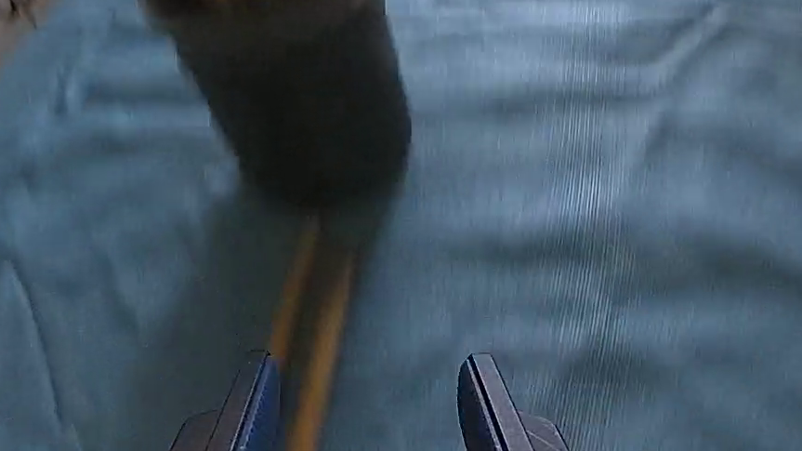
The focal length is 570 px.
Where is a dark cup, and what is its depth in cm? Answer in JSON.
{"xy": [299, 72], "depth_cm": 17.3}
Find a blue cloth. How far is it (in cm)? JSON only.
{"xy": [677, 194], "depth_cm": 19.0}
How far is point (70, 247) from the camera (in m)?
0.246
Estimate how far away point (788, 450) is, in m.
0.127
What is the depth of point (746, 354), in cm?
14.9
